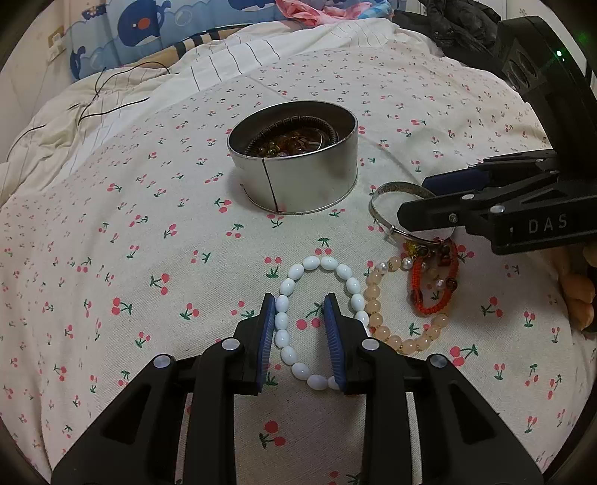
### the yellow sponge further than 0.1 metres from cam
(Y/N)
Not in view

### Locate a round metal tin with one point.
(x=298, y=168)

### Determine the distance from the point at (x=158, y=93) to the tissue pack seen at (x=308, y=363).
No tissue pack in view

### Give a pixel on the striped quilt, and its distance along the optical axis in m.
(x=223, y=63), 0.421 metres

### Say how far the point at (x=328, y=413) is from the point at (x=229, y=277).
0.093 metres

